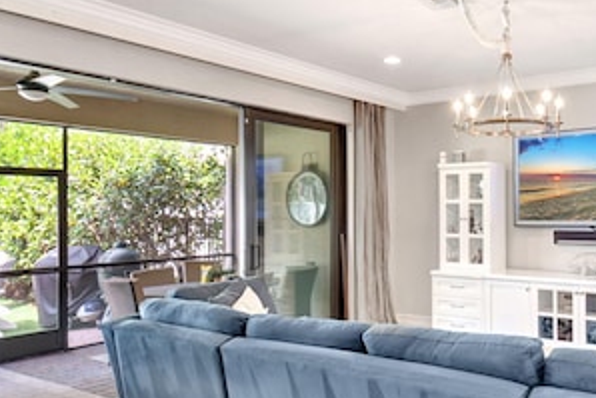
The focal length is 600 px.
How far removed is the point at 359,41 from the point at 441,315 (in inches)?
109

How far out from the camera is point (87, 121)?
639 cm

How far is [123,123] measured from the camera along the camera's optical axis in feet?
21.5

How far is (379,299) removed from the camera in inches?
248

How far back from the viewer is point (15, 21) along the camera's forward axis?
4.04 meters

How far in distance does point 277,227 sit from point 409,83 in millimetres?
1929

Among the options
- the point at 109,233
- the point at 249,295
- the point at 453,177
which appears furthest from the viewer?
the point at 109,233

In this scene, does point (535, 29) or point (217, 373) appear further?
point (535, 29)

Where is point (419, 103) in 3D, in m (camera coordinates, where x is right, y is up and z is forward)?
(1.34, 1.05, 6.47)

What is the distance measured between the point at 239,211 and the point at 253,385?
291cm

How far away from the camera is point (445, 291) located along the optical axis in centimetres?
568

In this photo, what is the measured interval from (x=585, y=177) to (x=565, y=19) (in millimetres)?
1827

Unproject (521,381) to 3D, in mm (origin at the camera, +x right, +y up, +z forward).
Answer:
(752, -621, 1890)

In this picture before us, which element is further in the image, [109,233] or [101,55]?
[109,233]

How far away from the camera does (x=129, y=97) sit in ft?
21.1

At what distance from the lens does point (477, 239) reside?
558 centimetres

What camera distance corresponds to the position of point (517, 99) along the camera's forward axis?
5.53m

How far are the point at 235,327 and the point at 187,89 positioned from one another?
2480 mm

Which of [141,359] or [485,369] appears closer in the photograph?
[485,369]

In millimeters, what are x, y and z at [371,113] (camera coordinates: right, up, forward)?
(797, 907, 6356)

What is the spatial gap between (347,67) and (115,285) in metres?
2.99

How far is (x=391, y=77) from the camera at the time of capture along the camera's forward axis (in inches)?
225

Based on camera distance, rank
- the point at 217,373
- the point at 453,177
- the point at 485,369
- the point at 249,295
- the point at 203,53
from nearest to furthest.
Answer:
the point at 485,369
the point at 217,373
the point at 249,295
the point at 203,53
the point at 453,177
